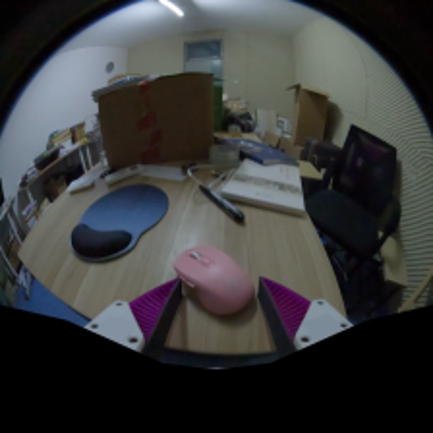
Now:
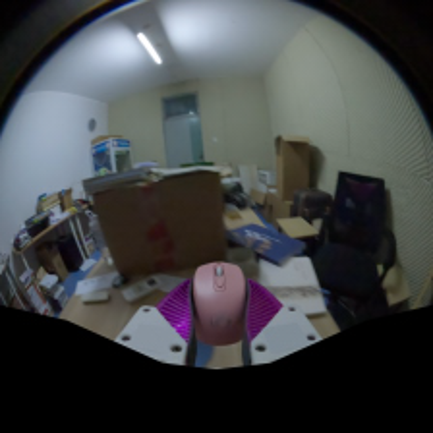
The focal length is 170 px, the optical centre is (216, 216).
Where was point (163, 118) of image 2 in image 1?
[184, 59]
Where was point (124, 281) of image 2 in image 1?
[111, 171]
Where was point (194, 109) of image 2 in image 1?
[217, 53]
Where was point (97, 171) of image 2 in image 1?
hidden
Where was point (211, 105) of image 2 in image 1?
[235, 51]
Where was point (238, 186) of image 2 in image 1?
[248, 114]
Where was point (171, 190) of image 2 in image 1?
[165, 85]
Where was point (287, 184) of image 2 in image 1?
[301, 130]
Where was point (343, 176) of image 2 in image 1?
[355, 130]
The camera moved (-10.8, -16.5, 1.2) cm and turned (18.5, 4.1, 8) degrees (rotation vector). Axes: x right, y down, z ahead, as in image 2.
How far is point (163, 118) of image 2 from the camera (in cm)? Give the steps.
Match in image 1: (184, 59)
Lens distortion: too large to triangulate
Depth by eye ≈ 331.9 cm
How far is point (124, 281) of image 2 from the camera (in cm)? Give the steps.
Match in image 1: (111, 171)
Lens distortion: too large to triangulate
Depth by eye ≈ 49.1 cm
